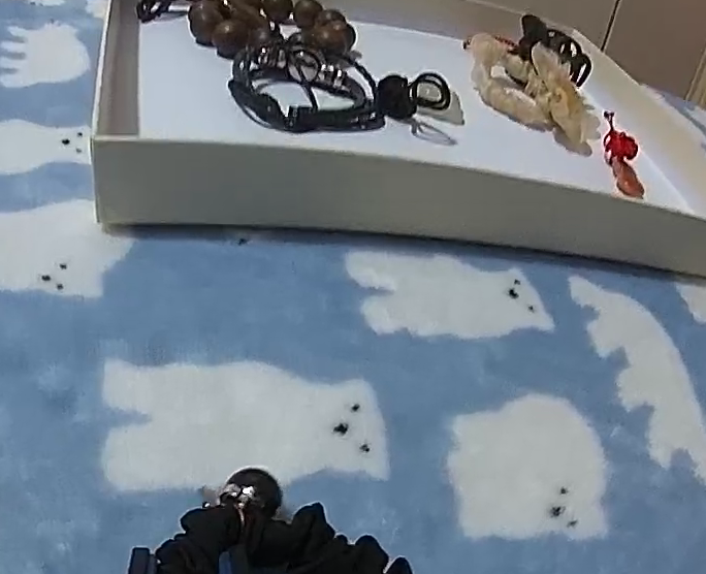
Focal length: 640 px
Query: How much distance separates the camera from point (436, 182) (cm)? Answer in JSON.
Result: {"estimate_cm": 22.3}
Query: Can you tell me which is farther away, point (191, 279) or point (97, 503)? Answer in JSON.
Result: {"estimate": "point (191, 279)"}
Query: Depth estimate for point (290, 327), please. In cm, please. Answer in JSON.
Result: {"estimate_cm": 19.3}
Query: From where this photo was taken, how far away is point (196, 10) (cm)? Answer in JSON.
Result: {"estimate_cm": 33.0}
Query: What's the camera's distance to point (607, 266) (cm)? Answer in JSON.
Result: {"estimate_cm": 27.3}
Query: Let me know the depth of point (400, 242). In cm, please. Answer in JSON.
Result: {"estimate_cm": 24.0}
Query: Any idea how far point (400, 242) is from point (191, 279) (cm)? Answer in JSON.
Result: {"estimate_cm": 8.2}
